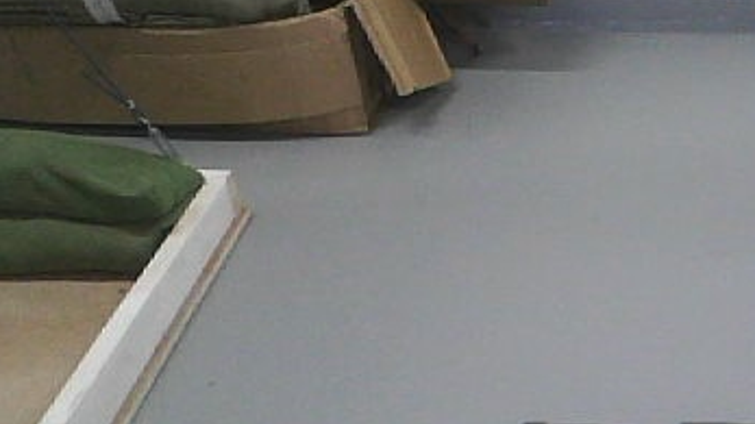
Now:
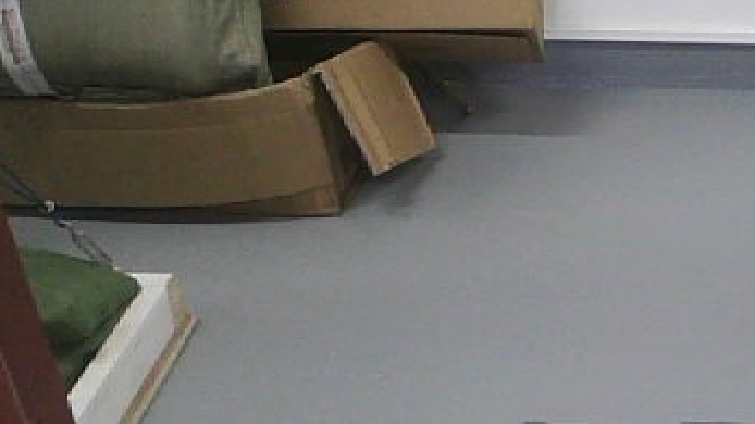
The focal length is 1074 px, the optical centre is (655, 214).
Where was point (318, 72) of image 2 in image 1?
[350, 5]
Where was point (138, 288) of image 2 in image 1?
[203, 180]
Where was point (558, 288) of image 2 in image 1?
[563, 190]
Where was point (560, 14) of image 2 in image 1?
out of view
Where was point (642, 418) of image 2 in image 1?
[638, 284]
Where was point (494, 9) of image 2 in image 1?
out of view
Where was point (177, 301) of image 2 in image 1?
[235, 194]
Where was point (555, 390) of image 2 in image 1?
[563, 266]
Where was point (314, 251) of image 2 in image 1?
[348, 162]
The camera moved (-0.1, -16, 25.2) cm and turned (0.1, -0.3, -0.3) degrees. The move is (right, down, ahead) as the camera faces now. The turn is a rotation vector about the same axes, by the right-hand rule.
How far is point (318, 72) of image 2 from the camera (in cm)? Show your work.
Same point in image 1: (350, 5)
Lens distortion: small
With the camera's turn undone = (350, 5) rotated by (-0.1, 0.3, 0.3) degrees = (357, 6)
Disparity in y = 6 - 72 = -66 px
Pixels from centre = 6 - 214 = -208 px
Depth = (focal length * move down - pixels from centre * move ahead) / disparity = (1074 * (-16) - (-208) * 25.2) / (-66) = (-17184 - (-5241.6)) / (-66) = -11942.4 / (-66) = 180.9 cm
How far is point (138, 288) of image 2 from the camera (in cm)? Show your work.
Same point in image 1: (203, 180)
Lens distortion: small
With the camera's turn undone = (203, 180) rotated by (-0.1, 0.3, 0.3) degrees = (210, 180)
Disparity in y = 180 - 288 = -108 px
Pixels from centre = 180 - 214 = -34 px
Depth = (focal length * move down - pixels from centre * move ahead) / disparity = (1074 * (-16) - (-34) * 25.2) / (-108) = (-17184 - (-856.8)) / (-108) = -16327.2 / (-108) = 151.2 cm
